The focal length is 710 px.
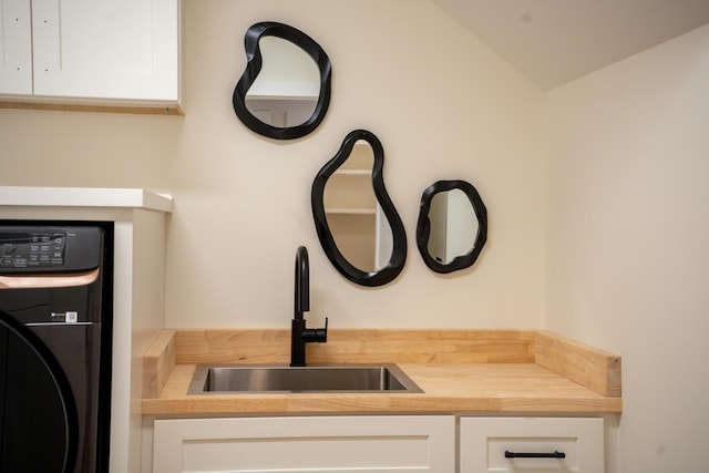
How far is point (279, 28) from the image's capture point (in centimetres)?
253

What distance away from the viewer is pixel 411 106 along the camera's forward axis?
2615mm

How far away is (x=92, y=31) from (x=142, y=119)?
380 millimetres

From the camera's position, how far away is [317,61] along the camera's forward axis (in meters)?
2.56

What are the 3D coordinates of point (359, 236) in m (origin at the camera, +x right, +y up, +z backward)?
(0.02, 0.00, -2.58)

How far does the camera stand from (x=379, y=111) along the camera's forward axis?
260 cm

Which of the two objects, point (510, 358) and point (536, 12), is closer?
point (536, 12)

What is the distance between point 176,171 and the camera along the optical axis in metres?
2.50

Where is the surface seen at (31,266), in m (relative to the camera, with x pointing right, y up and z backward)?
(-0.78, -0.07, -1.72)

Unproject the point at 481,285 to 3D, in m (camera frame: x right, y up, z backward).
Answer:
(0.47, -0.18, -2.64)

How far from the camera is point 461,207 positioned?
262cm

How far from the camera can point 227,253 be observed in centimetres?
252

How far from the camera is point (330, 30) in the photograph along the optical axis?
2.59 meters

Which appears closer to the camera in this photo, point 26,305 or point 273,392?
point 26,305

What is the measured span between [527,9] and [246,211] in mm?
1161

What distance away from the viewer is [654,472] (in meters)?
1.89

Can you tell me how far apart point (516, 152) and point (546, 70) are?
0.32 meters

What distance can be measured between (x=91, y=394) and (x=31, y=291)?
0.29m

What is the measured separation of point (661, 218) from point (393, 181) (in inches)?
39.9

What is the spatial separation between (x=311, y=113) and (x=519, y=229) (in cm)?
88

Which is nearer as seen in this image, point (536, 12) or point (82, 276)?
point (82, 276)

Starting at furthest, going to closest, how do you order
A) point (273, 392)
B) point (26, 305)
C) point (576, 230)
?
point (576, 230)
point (273, 392)
point (26, 305)

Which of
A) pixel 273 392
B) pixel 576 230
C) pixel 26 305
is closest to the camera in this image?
pixel 26 305
